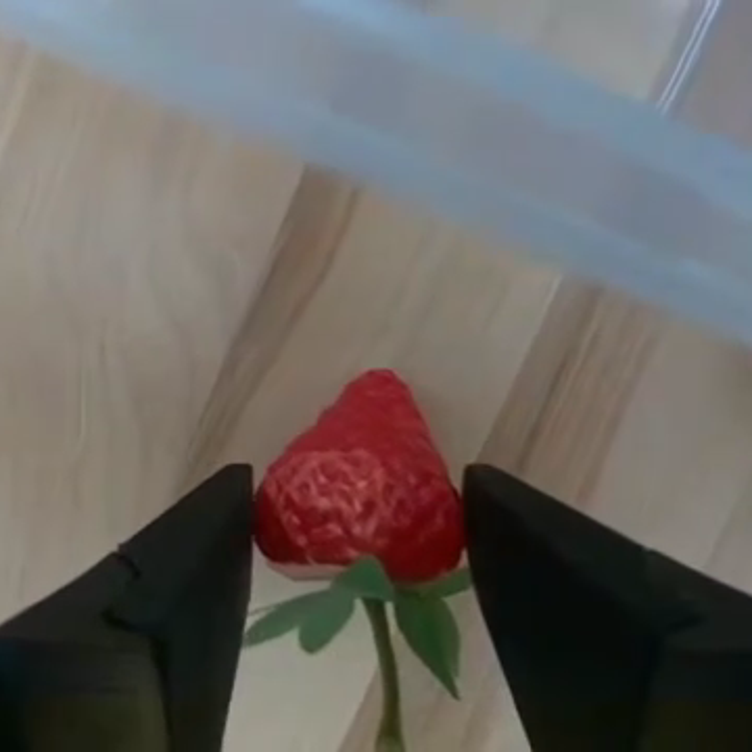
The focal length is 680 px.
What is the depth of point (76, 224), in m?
0.112
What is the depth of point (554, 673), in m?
0.076
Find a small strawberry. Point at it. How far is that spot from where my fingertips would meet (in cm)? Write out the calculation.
Where the fingertips would meet: pixel (364, 501), depth ≈ 11.0 cm
Small strawberry: pixel (360, 510), depth ≈ 9.3 cm
Ahead = object depth - fingertip depth = 9.3 - 11.0 = -1.7 cm
Right of the fingertips ≈ -0.2 cm
Down from the fingertips ≈ -0.1 cm
Straight-line distance = √(ahead² + right² + down²) = √((-1.7)² + (-0.2)² + (-0.1)²) = 1.7 cm
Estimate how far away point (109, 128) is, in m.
0.111
